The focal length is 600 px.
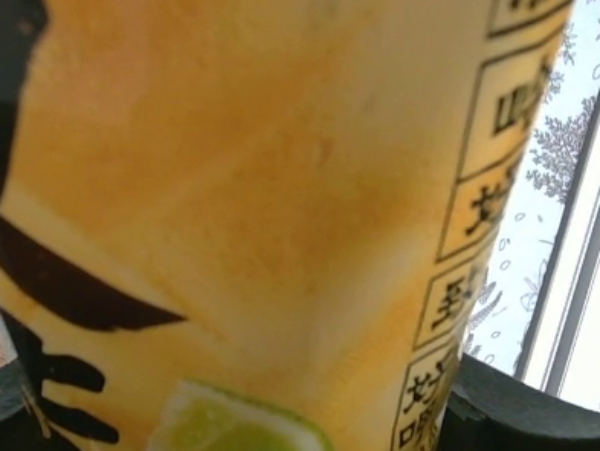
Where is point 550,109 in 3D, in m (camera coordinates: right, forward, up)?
(0.123, 0.306, 0.057)

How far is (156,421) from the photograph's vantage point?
62mm

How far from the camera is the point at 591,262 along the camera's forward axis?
0.306 metres

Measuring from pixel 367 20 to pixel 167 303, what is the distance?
2.9 centimetres

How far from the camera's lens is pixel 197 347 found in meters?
0.056

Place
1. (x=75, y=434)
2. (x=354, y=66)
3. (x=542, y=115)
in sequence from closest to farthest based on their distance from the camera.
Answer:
(x=354, y=66) < (x=75, y=434) < (x=542, y=115)

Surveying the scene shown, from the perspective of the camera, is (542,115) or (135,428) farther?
(542,115)

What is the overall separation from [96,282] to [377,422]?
36mm

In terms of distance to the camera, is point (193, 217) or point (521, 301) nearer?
point (193, 217)

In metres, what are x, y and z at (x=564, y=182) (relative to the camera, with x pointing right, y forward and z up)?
(0.130, 0.306, 0.021)

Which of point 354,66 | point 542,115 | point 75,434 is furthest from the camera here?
point 542,115

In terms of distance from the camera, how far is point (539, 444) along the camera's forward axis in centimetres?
6.3

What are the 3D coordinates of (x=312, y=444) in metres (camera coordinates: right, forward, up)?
(0.001, 0.066, -0.024)

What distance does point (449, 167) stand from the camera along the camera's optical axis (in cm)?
5.2

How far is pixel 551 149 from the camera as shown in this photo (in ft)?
1.003

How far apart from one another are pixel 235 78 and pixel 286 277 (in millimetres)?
18

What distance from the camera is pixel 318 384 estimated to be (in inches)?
2.38

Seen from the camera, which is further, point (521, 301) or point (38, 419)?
point (521, 301)

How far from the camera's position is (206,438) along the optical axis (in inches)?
2.49

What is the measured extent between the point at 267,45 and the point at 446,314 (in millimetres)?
36

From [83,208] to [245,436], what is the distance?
3.1 cm

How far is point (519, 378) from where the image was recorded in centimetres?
30.7

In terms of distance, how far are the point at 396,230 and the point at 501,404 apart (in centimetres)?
4.1
